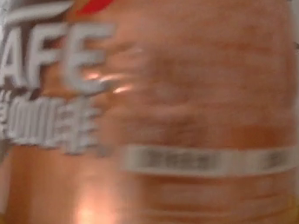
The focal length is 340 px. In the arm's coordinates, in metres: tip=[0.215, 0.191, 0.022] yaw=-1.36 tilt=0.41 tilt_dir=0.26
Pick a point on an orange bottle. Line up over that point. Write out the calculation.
Orange bottle: pixel (156, 93)
Where the gripper would land: (154, 212)
Error right in the image ≈ 0.001 m
Error up in the image ≈ 0.035 m
Image right, in the arm's axes = (cos(yaw), sin(yaw)) = (cos(-1.36), sin(-1.36)) = (0.209, -0.978)
Image up, in the arm's axes = (-sin(yaw), cos(yaw)) = (0.978, 0.209)
Move = error right × image right + error up × image up = 0.001 × (0.209, -0.978) + 0.035 × (0.978, 0.209) = (0.034, 0.006) m
Goal = tip + move = (0.215, 0.191) + (0.034, 0.006) = (0.249, 0.197) m
Length of the move = √(0.034² + 0.006²) = 0.035 m
Lined up before moving (within 0.02 m)? 0.035 ≥ 0.02, so no
